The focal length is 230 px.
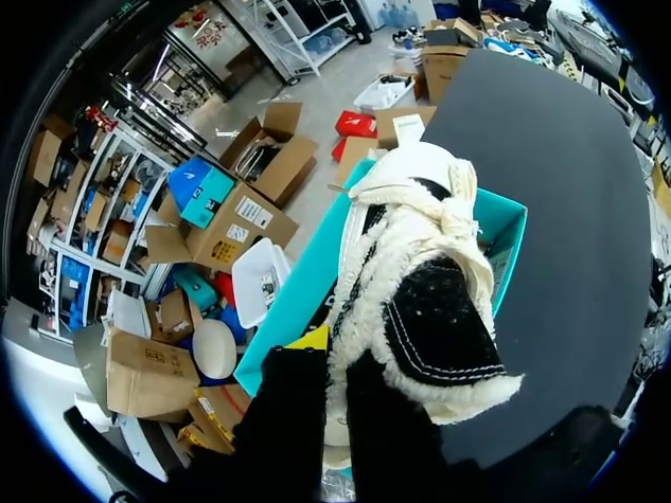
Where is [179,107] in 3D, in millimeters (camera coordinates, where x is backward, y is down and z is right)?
(-2873, -2772, -3043)

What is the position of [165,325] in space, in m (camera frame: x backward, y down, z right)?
(-1.023, 0.460, -1.032)

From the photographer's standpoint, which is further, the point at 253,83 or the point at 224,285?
the point at 253,83

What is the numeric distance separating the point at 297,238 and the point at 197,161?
2.646 ft

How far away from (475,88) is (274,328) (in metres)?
0.728

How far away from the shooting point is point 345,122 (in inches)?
52.79

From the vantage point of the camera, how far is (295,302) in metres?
0.290

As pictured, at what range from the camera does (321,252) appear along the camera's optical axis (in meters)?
0.291

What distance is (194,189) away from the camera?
0.892 metres

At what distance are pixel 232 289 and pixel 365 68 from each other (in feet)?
8.492

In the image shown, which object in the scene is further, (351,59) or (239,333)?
(351,59)

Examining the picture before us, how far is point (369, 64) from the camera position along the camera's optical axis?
1911mm

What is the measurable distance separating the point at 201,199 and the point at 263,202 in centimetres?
36.1

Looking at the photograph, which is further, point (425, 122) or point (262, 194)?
point (262, 194)

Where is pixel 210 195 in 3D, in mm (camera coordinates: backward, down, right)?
(-950, -271, -612)

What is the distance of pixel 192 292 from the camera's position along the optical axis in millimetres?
1129

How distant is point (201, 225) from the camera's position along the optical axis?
98.9 centimetres

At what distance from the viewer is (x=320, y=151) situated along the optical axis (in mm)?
1673

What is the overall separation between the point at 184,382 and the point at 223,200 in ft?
3.149

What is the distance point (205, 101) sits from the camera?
3141mm

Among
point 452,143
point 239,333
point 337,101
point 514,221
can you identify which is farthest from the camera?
point 337,101

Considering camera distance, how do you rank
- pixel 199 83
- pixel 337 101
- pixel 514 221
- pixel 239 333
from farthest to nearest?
pixel 199 83
pixel 337 101
pixel 239 333
pixel 514 221

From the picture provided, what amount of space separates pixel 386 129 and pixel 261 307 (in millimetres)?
1087
